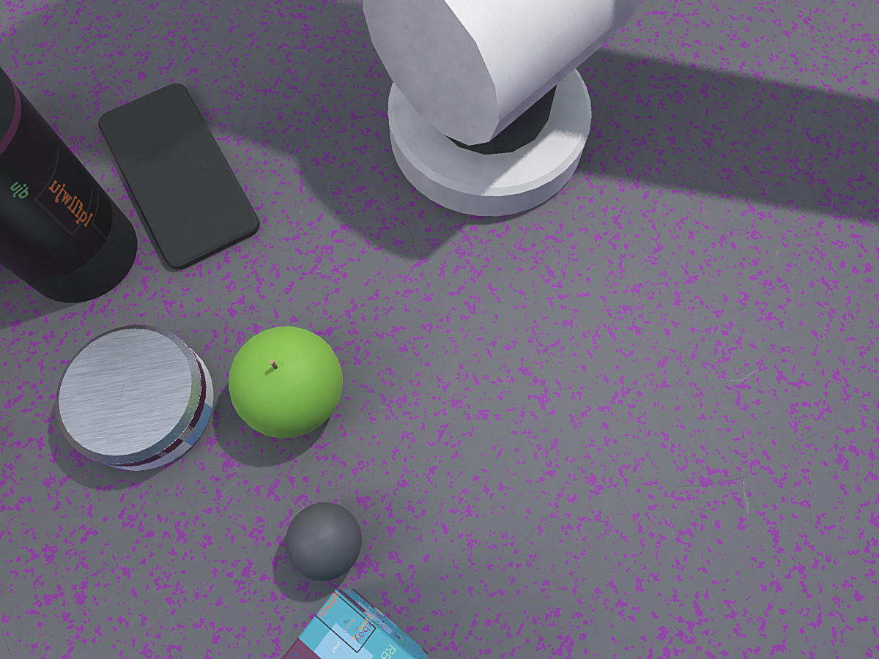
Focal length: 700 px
**Question:** What's the depth to the can at pixel 134,398? [millimetres] Answer in a sentence.
**Answer:** The can at pixel 134,398 lies at roughly 410 millimetres from the camera.

**Question:** From this vantage point, how far off is the ball at pixel 323,541? [millimetres] Answer in a sentence.
**Answer:** In camera coordinates, the ball at pixel 323,541 has a depth of 377 millimetres.

**Question:** When you look at this photo, can you tell me which of the two, the point at 144,332 or the phone at pixel 178,176, is positioned farther away from the camera that took it? Answer in a sentence.
**Answer:** Of the pair the point at 144,332 and the phone at pixel 178,176, the one farther out is the phone at pixel 178,176.

**Question:** Is the point at 9,143 nearer to the point the photo was taken from than the point at 387,90?
**Answer:** Yes

**Question:** If you stretched a string from the phone at pixel 178,176 straight to the point at 113,155, how long would it be? [millimetres] Answer in a sentence.
**Answer:** In the real scene, the phone at pixel 178,176 and the point at 113,155 are separated by 52 millimetres, point to point.

